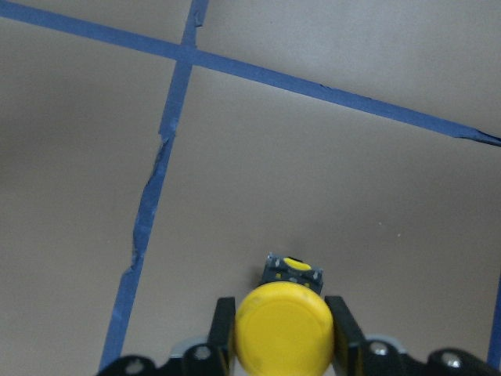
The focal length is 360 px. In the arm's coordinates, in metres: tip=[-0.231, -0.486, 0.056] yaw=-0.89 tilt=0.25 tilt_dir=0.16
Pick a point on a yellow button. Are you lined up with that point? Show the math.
Yellow button: at (284, 328)
Where the gripper would land: (279, 321)
Gap right in the picture ≈ -0.002 m
Gap up in the picture ≈ 0.003 m
Picture right, in the arm's axes = (cos(yaw), sin(yaw)) = (cos(-0.89), sin(-0.89)) = (0.629, -0.777)
Picture up, in the arm's axes = (-sin(yaw), cos(yaw)) = (0.777, 0.629)
Move = gap right * picture right + gap up * picture up = -0.002 * (0.629, -0.777) + 0.003 * (0.777, 0.629) = (0.001, 0.003) m
Target = tip + move = (-0.231, -0.486) + (0.001, 0.003) = (-0.230, -0.483) m
Length of the move = sqrt(0.001^2 + 0.003^2) = 0.003 m
Lined up (within 0.02 m)? 0.003 < 0.02, so yes
